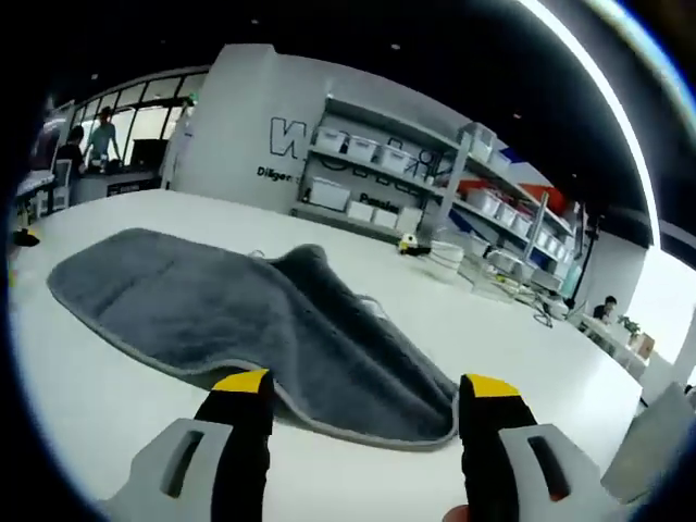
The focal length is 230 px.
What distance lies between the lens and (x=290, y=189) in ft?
8.258

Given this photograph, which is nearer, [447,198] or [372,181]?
[447,198]

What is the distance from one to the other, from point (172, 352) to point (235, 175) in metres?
2.758

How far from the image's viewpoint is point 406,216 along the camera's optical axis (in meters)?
2.406

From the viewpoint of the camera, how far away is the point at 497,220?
2387 mm

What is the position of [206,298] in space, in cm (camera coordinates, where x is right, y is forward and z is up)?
(-21.0, 26.4, -3.8)

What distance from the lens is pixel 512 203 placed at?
9.694 ft

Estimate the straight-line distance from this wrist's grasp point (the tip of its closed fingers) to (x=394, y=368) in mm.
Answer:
142

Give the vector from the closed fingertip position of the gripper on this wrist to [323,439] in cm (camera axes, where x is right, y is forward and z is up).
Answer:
(-4.2, 2.7, -8.7)

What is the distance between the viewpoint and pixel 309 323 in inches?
11.62

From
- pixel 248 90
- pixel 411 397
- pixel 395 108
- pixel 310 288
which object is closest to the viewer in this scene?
pixel 411 397

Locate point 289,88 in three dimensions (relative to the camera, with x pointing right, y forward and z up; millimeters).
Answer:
(-830, 2014, 2173)

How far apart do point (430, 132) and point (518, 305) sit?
6.252 feet

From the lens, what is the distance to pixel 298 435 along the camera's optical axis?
0.152 meters

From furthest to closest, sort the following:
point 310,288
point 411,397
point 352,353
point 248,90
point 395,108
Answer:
point 395,108
point 248,90
point 310,288
point 352,353
point 411,397

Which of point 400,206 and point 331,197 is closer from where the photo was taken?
point 331,197

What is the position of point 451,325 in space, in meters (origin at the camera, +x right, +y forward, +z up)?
(0.197, 0.454, -0.117)

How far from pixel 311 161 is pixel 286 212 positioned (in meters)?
0.679

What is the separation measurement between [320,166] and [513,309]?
243.1 cm

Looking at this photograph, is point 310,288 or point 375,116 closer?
point 310,288

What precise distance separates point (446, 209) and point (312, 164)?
62.01 inches

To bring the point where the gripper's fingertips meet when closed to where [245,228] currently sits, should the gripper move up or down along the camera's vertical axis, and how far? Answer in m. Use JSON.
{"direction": "up", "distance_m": 0.185}

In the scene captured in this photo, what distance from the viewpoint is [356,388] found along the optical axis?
21.6 cm

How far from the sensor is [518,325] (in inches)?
22.95

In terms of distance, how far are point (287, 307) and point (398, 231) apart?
2.177 m

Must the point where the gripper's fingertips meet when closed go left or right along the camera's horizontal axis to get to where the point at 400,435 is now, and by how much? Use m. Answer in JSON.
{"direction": "right", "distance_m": 0.027}

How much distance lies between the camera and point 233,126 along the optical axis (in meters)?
2.017
